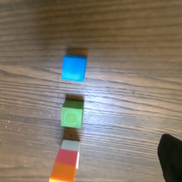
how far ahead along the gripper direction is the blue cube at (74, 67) 4 in.
